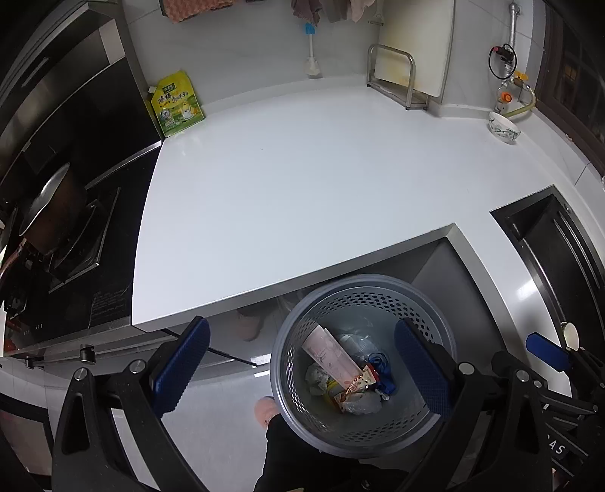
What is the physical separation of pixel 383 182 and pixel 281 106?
0.391 meters

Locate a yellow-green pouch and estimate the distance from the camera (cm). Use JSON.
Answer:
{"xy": [176, 104], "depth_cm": 48.0}

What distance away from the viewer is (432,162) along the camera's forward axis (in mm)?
371

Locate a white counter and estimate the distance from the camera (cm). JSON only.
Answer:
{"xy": [303, 170], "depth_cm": 36.8}

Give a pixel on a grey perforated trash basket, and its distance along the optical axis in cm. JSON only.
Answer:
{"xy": [363, 291], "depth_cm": 35.5}

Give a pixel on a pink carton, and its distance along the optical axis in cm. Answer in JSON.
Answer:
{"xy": [331, 354], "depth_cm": 41.1}

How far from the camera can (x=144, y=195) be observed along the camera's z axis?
0.386 meters

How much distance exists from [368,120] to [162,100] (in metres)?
0.553

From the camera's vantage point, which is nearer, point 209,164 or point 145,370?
point 145,370

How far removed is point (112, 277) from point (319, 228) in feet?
1.126

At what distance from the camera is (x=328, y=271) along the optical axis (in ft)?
0.917

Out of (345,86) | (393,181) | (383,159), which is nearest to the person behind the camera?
(393,181)

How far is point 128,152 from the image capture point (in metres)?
0.482

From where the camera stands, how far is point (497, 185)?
0.334 metres

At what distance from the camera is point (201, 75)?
459 mm

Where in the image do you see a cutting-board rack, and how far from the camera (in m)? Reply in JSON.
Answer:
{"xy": [397, 81], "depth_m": 0.483}

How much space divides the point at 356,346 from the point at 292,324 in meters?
0.268

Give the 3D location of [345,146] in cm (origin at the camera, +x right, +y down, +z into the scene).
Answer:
(8.2, -20.4, 40.2)

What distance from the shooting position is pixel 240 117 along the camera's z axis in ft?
1.712

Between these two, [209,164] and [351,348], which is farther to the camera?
[351,348]

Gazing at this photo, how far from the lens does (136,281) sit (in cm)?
27.9

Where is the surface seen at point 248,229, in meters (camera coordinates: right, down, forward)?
(-0.074, -0.033, 0.310)

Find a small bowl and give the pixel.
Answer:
(505, 127)
